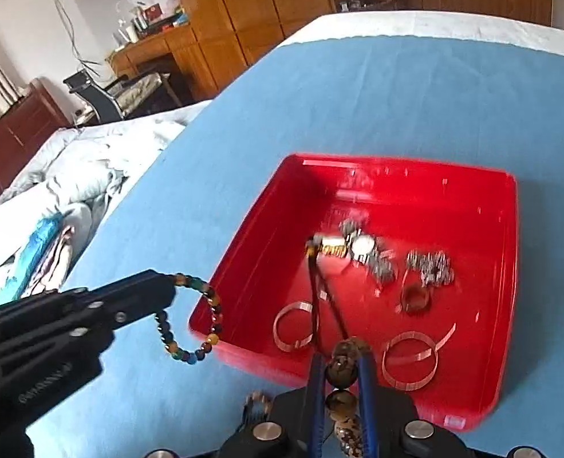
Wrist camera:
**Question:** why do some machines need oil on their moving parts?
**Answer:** oil cuts down friction, so the parts move smoothly and wear out more slowly.

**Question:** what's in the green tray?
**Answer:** the tray is red, and it holds jewelry

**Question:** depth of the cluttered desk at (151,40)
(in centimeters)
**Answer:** 256.8 cm

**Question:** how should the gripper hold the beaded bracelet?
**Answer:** pinch it gently and avoid tugging, so the string doesn't snap and scatter the beads.

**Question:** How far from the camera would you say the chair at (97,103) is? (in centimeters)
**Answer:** 217.9 cm

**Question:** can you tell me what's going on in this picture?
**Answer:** a black gripper holds a colorful beaded bracelet beside a red tray of jewelry on a blue cloth, with a bedroom in the background.

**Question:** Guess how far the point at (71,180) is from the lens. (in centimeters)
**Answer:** 133.6 cm

